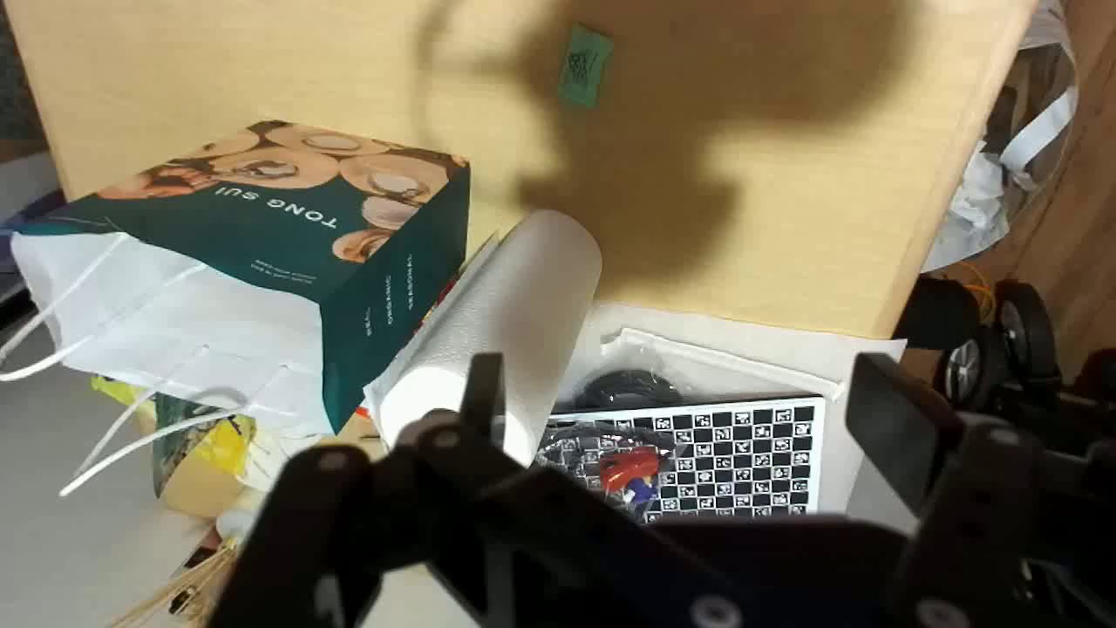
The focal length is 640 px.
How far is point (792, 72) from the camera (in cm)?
50.9
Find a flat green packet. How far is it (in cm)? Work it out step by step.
Position in the image: (584, 66)
Opposite edges: (563, 60), (605, 73)
Apparent span = √((605 - 563)² + (73 - 60)²) = 44 px
Real span ≈ 3.7 cm
Distance from the camera = focal length · real span / apparent span = 640 · 3.7 / 44 = 53.8 cm
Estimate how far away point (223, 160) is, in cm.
50.3
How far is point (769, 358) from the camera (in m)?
0.641
